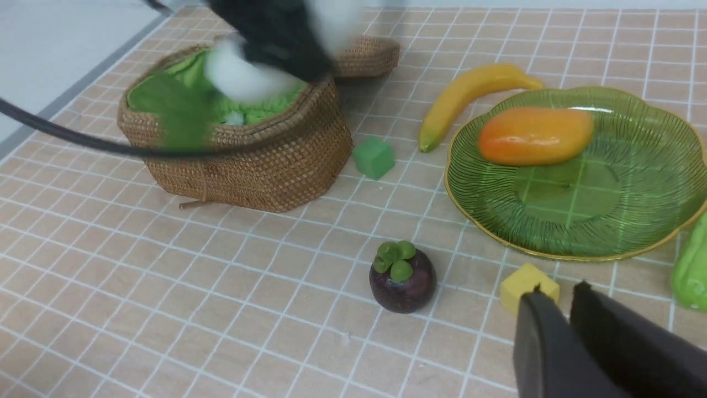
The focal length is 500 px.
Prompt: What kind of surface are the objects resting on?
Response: A light tabletop with a grid of lines

Prompt: need distance the surface at 270,178 to the yellow cube seen at 527,281
(in mm)
Response: 293 millimeters

Prompt: What depth would a depth sensor at the camera report for the surface at 157,310? (in mm)
Response: 549 millimeters

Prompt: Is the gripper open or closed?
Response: It's hard to tell from this view

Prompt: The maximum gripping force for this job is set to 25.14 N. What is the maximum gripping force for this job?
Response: 25.14 N

Prompt: What's the camera depth reading for the yellow cube seen at 527,281? (in mm)
Response: 435 millimeters

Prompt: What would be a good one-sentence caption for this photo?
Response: A robot's wrist camera looks over a table with toy produce, small blocks, a green dish and a woven basket.

